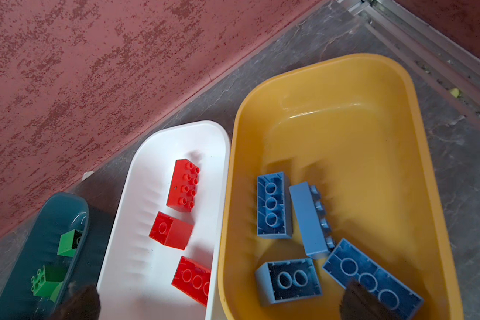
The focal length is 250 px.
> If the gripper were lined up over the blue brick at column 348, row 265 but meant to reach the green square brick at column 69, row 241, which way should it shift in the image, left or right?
Left.
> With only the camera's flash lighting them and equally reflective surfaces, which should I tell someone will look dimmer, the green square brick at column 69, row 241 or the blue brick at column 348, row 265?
The green square brick.
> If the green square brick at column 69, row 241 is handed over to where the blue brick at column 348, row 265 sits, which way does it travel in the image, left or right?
Right.
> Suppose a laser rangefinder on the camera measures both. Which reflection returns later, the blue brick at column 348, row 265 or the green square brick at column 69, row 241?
The green square brick.
